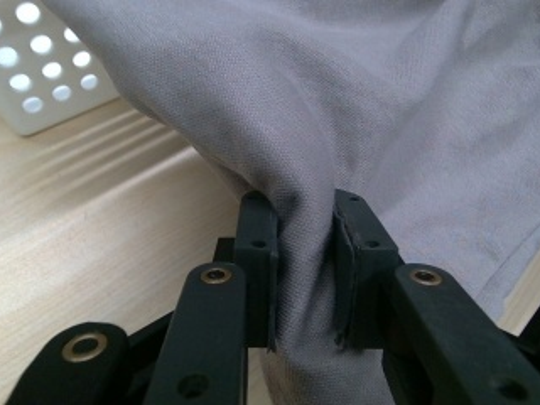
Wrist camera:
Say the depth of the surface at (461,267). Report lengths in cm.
About 16.7 centimetres.

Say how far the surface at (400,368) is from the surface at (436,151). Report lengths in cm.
13.8 centimetres or so.

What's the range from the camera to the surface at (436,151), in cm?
Roughly 18.0 centimetres from the viewpoint.

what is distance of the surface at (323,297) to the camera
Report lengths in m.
It's 0.092 metres away.

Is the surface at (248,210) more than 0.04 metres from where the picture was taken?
Yes.

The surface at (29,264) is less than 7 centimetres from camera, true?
No.

